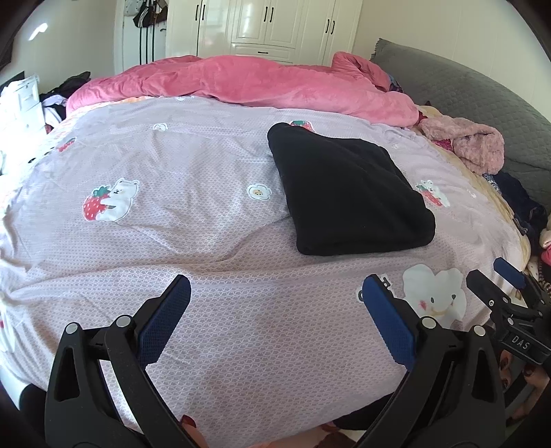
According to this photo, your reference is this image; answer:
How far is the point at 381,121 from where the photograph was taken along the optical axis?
1.923ft

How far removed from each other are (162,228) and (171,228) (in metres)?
0.010

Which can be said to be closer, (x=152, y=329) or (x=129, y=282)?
(x=152, y=329)

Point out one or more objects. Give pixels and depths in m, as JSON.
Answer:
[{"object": "lilac bed sheet", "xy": [172, 214], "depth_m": 0.229}, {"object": "folded black garment", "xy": [347, 193], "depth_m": 0.219}]

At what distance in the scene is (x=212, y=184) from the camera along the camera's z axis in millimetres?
289

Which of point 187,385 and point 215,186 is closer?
point 187,385

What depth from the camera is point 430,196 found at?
0.352 m

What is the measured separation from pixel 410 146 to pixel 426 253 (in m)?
0.446

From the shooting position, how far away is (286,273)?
177 millimetres

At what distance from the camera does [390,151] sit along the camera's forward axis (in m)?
0.456

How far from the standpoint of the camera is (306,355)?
0.469 ft

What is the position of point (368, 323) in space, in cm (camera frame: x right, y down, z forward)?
(8.7, 9.6, 16.7)

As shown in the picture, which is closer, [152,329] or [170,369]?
[152,329]

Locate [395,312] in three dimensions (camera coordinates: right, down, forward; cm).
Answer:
(4.9, 3.8, 7.1)

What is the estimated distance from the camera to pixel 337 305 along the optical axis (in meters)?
0.178

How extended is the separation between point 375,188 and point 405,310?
0.183 metres

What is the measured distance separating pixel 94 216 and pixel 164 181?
0.381ft

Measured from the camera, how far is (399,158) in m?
0.439
